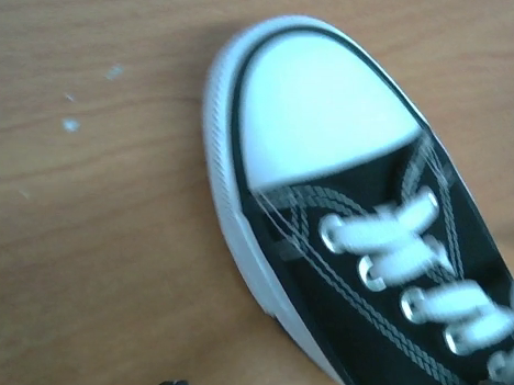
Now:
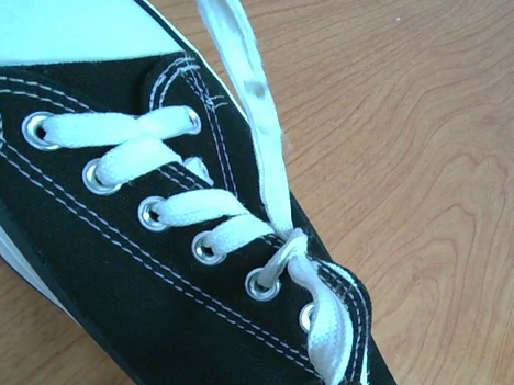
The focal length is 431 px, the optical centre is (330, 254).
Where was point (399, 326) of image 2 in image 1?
out of view
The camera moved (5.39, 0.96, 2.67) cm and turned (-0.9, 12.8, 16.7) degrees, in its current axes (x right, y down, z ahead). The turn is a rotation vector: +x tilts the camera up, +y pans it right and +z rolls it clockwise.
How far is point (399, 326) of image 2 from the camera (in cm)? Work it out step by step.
Same point in image 1: out of view, so can't triangulate
Depth ≈ 19.6 cm
